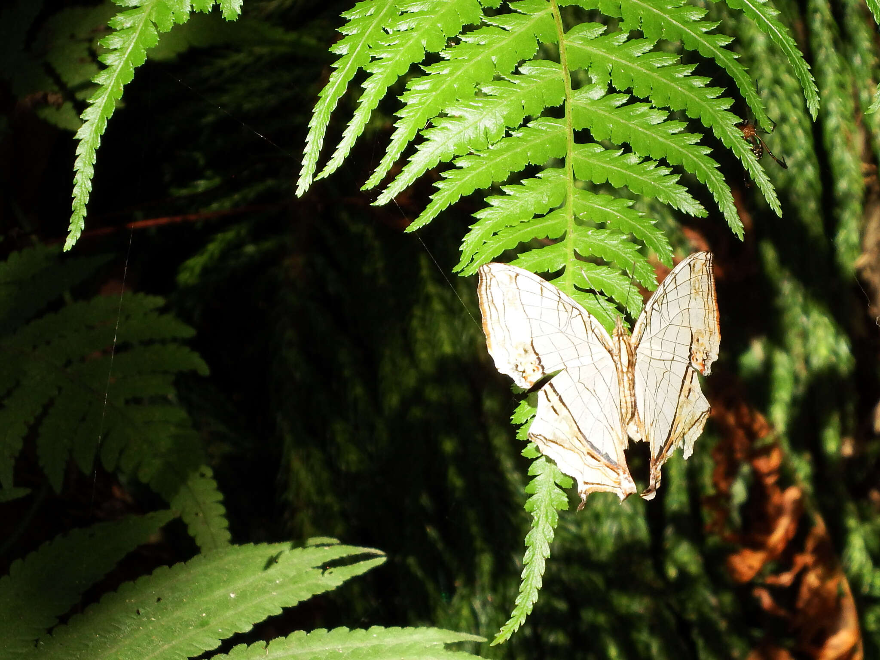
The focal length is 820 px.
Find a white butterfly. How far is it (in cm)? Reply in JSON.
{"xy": [606, 370], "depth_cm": 16.9}
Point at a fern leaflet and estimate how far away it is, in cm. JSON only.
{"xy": [538, 534], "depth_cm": 15.8}
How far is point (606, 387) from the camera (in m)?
0.169
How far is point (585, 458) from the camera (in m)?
0.160
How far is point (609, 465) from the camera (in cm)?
16.1
